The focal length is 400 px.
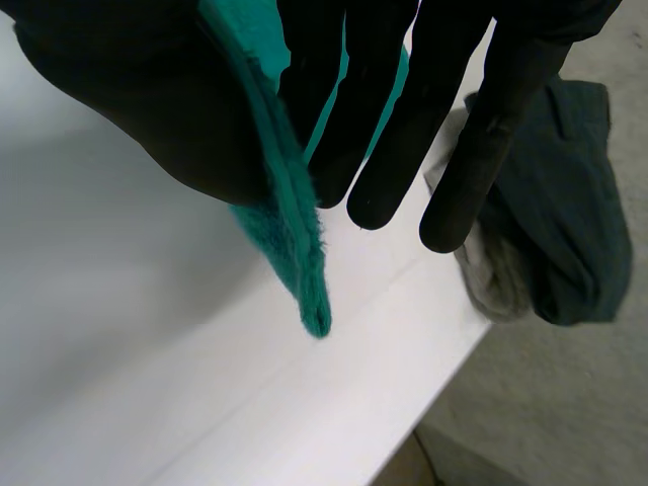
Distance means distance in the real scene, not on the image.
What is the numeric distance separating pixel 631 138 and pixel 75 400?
80.2 cm

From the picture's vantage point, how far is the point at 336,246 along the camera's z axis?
307 mm

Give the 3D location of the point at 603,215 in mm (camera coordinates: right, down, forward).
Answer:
(229, -20, 319)

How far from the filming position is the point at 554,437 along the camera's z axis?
3.248 feet

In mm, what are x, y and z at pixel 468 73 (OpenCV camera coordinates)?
(170, -191, 455)

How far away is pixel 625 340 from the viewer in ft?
2.548

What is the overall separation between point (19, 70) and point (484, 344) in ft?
3.507

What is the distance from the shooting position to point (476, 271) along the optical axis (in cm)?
39.9

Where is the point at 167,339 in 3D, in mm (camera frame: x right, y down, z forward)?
(-85, 56, 221)

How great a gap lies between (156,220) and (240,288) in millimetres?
66

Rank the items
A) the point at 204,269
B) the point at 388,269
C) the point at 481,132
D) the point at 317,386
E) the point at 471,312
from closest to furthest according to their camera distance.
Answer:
the point at 481,132 → the point at 204,269 → the point at 317,386 → the point at 388,269 → the point at 471,312

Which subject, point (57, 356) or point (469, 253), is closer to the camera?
point (57, 356)

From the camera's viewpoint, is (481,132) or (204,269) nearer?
(481,132)

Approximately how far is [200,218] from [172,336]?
0.229 ft

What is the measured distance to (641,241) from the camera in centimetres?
68.8

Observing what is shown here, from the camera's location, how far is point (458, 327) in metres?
0.407

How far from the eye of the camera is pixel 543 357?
36.16 inches

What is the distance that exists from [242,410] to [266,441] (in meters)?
0.030

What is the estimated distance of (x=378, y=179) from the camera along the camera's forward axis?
12.4 cm

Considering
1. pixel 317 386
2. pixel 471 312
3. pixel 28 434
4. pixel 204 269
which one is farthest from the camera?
pixel 471 312

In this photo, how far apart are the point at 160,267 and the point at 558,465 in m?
1.206

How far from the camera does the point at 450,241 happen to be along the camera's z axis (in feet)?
0.398

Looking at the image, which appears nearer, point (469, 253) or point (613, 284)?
point (613, 284)
